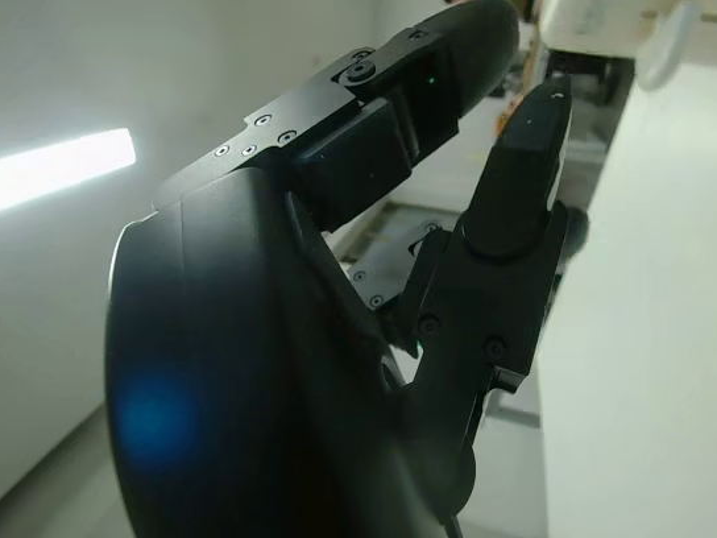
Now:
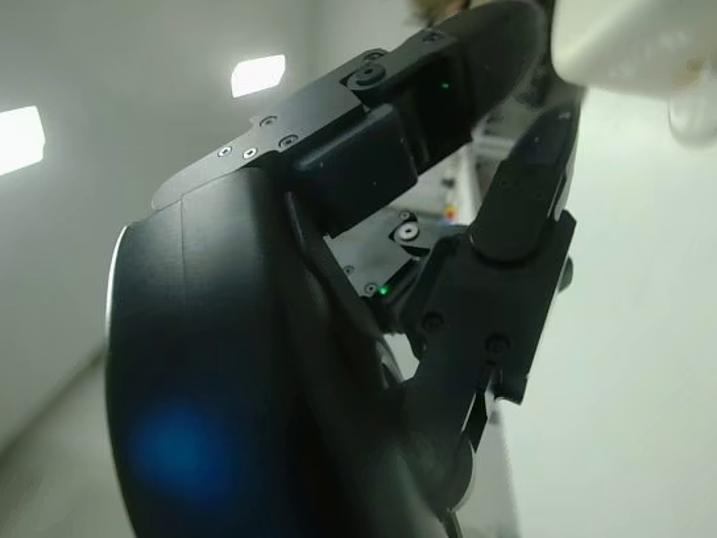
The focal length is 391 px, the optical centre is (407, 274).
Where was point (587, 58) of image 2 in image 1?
[557, 23]
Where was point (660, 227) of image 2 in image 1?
[693, 214]
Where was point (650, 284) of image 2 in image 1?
[681, 272]
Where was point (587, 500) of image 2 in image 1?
[614, 499]
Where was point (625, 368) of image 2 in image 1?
[655, 360]
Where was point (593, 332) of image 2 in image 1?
[627, 327]
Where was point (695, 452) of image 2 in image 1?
[716, 441]
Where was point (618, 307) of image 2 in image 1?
[651, 300]
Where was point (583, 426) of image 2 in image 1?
[613, 424]
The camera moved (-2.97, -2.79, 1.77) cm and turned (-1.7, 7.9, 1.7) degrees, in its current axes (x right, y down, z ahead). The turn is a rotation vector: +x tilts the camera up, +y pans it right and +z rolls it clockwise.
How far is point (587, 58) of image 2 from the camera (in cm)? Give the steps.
Same point in image 1: (557, 23)
Lens distortion: small
With the camera's turn undone = (557, 23) rotated by (1.7, -7.9, -1.7) degrees = (493, 14)
Disparity in x = 493 - 587 = -94 px
Pixels from centre = 493 - 407 = 86 px
Depth = (focal length * move right - pixels from centre * move ahead) / disparity = (391 * (-2.97) - 86 * 1.77) / (-94) = (-1161.27 - 152.22) / (-94) = -1313.49 / (-94) = 14.0 cm
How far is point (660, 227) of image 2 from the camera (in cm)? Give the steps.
Same point in image 1: (693, 214)
Lens distortion: small
With the camera's turn undone = (693, 214) rotated by (1.7, -7.9, -1.7) degrees = (617, 201)
Disparity in x = 617 - 660 = -43 px
Pixels from centre = 617 - 407 = 210 px
Depth = (focal length * move right - pixels from centre * move ahead) / disparity = (391 * (-2.97) - 210 * 1.77) / (-43) = (-1161.27 - 371.7) / (-43) = -1532.97 / (-43) = 35.7 cm
